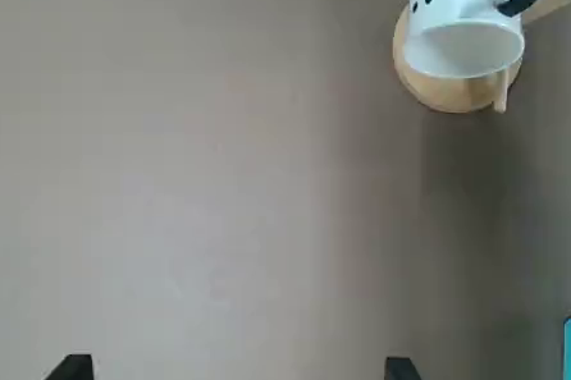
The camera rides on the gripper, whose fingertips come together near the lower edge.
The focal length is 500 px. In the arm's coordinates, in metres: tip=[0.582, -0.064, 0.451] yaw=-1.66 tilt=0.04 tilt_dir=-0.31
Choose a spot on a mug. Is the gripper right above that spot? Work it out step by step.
Mug: at (464, 35)
Spot straight below the gripper: (264, 213)
Gap right in the image ≈ 0.160 m
Gap up in the image ≈ 0.163 m
Image right, in the arm's axes = (cos(yaw), sin(yaw)) = (cos(-1.66), sin(-1.66)) = (-0.089, -0.996)
Image up, in the arm's axes = (-sin(yaw), cos(yaw)) = (0.996, -0.089)
Move = gap right · image right + gap up · image up = 0.160 · (-0.089, -0.996) + 0.163 · (0.996, -0.089) = (0.148, -0.174) m
New position = tip + move = (0.582, -0.064) + (0.148, -0.174) = (0.730, -0.238) m
Length of the move = √(0.148² + (-0.174)²) = 0.228 m
Lined up (within 0.02 m)? 0.228 ≥ 0.02, so no
